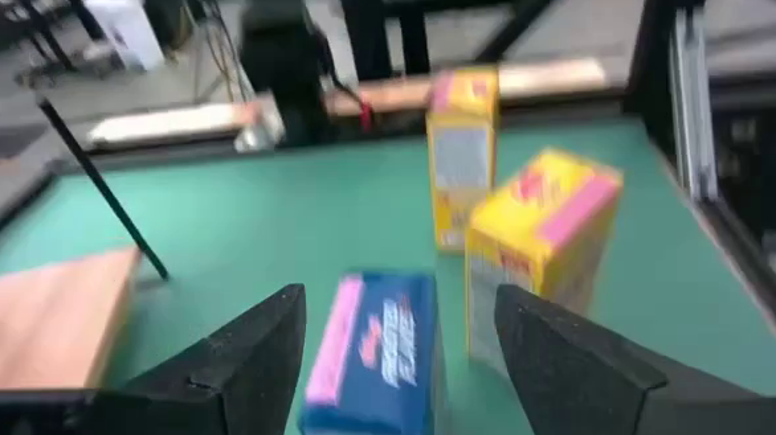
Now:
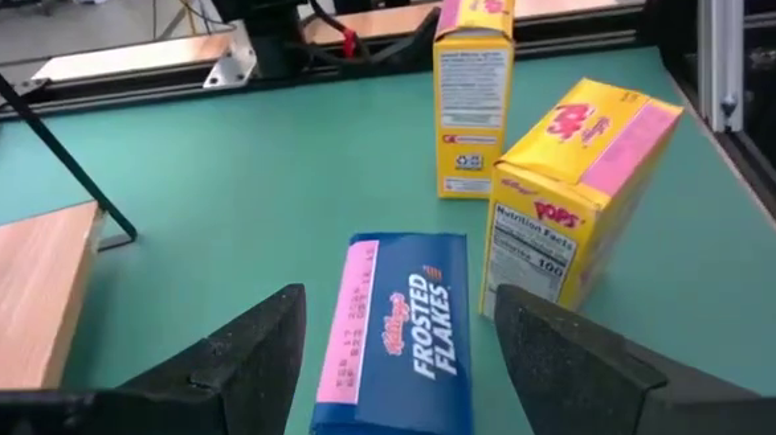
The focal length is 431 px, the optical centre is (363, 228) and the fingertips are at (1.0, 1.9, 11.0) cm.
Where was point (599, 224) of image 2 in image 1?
[548, 269]
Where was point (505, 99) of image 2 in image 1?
[490, 167]
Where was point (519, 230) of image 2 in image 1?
[489, 275]
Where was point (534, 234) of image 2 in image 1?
[500, 279]
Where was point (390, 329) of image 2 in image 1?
[366, 347]
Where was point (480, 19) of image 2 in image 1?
[466, 102]
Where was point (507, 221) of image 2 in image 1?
[479, 268]
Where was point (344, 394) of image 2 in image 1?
[327, 393]
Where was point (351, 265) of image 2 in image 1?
[340, 297]
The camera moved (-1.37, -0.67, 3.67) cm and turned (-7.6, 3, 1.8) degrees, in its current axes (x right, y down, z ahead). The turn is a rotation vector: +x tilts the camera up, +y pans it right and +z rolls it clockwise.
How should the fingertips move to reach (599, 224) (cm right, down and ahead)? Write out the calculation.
Same point in image 1: (548, 269)
Lens distortion: small
Corrected for the turn = (548, 269) rotated by (7.6, -3, -1.8) degrees = (522, 206)
Shift in x = 522 - 599 = -77 px
Pixels from centre = 522 - 363 = 159 px
Depth = (focal length × move right - pixels from centre × move ahead) / shift = (431 × (-1.37) - 159 × 3.67) / (-77) = (-590.47 - 583.53) / (-77) = -1174 / (-77) = 15.2 cm
Right of the camera = (x - centre x) × depth / focal length = (599 - 363) × 15.2 / 431 = 8.3 cm
Down from the camera = (y - centre y) × depth / focal length = (224 - 228) × 15.2 / 431 = -0.1 cm
From the fingertips = (right, down, depth) - fingertips = (8.3, -0.1, 15.2) - (1.0, 1.9, 11.0) = (7.3, -2.0, 4.2) cm
Between the fingers? no
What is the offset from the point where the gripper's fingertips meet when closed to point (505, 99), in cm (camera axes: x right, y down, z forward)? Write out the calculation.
Same point in image 1: (490, 167)
Lens distortion: small
Corrected for the turn = (490, 167) rotated by (7.6, -3, -1.8) degrees = (466, 105)
Shift in x = 466 - 505 = -39 px
Pixels from centre = 466 - 363 = 103 px
Depth = (focal length × move right - pixels from centre × move ahead) / shift = (431 × (-1.37) - 103 × 3.67) / (-39) = (-590.47 - 378.01) / (-39) = -968.48 / (-39) = 24.8 cm
Right of the camera = (x - centre x) × depth / focal length = (505 - 363) × 24.8 / 431 = 8.2 cm
Down from the camera = (y - centre y) × depth / focal length = (99 - 228) × 24.8 / 431 = -7.4 cm
From the fingertips = (right, down, depth) - fingertips = (8.2, -7.4, 24.8) - (1.0, 1.9, 11.0) = (7.2, -9.3, 13.8) cm
Between the fingers? no
